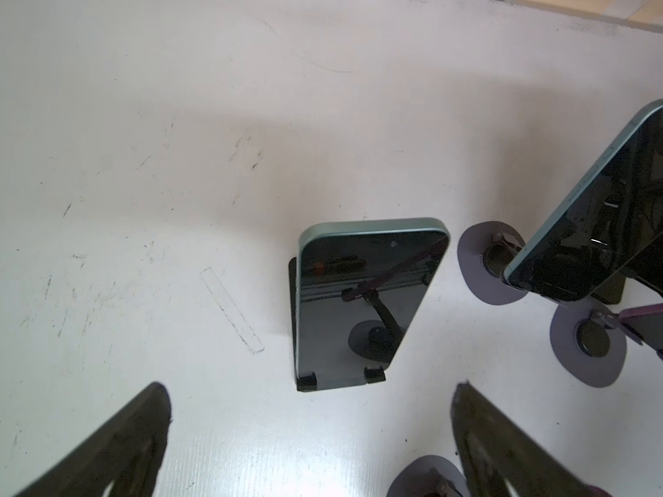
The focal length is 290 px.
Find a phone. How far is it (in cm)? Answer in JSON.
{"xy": [363, 269], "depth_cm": 15.5}
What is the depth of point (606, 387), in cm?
29.7
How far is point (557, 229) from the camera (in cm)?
21.7
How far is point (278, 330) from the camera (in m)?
0.276
